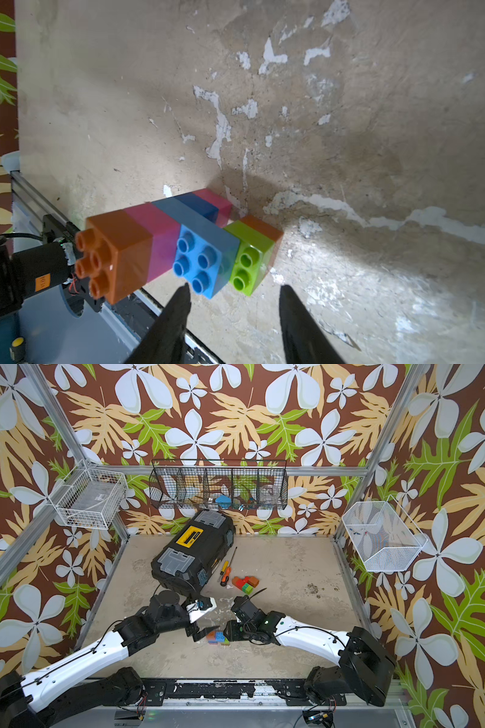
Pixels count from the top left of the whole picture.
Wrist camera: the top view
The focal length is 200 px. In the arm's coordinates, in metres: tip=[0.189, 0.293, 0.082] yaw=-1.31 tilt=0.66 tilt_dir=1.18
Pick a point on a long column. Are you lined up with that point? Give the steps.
Long column: pixel (147, 240)
Where the gripper would land if lowered vertically: (264, 264)
Offset right in the picture: about -0.046 m
Offset up in the picture: about 0.021 m
Picture right, in the arm's axes = (cos(yaw), sin(yaw)) = (cos(-1.31), sin(-1.31)) = (0.258, -0.966)
Picture up, in the arm's axes = (-sin(yaw), cos(yaw)) = (0.966, 0.258)
Move = offset right * picture right + offset up * picture up = -0.046 * (0.258, -0.966) + 0.021 * (0.966, 0.258) = (0.008, 0.050) m
Goal = tip + move = (0.189, 0.293) + (0.008, 0.050) = (0.197, 0.343) m
Distance to move = sqrt(0.008^2 + 0.050^2) = 0.051 m
Lined up (within 0.02 m)? 0.051 >= 0.02, so no
